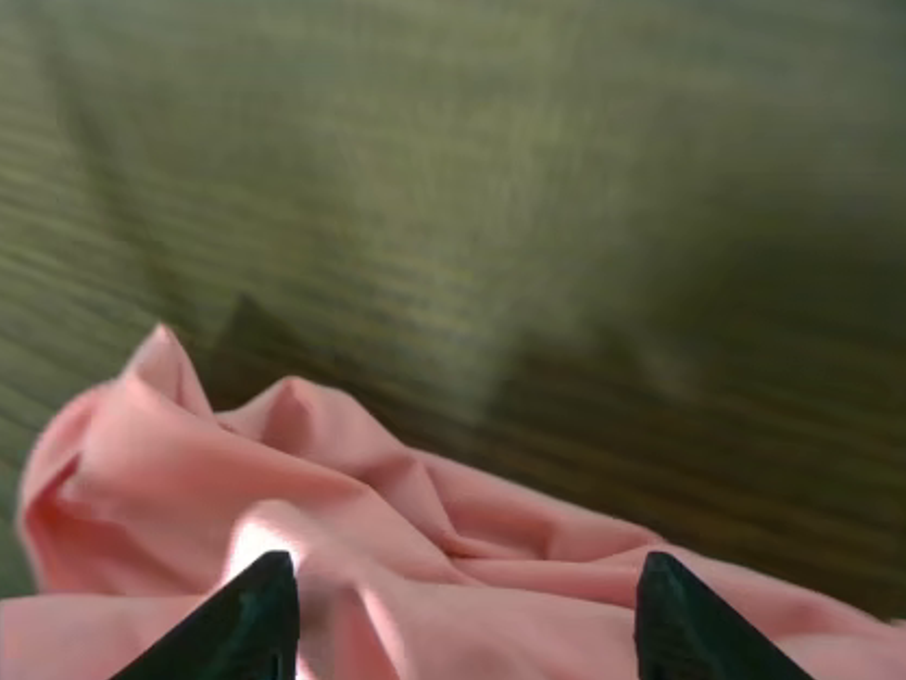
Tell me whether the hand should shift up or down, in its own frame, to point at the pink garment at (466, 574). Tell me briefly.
It's down.
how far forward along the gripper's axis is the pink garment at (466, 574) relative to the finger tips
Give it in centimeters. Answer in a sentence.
Measured along the approach axis, the fingertips are short of the pink garment at (466, 574) by 5.4 cm.
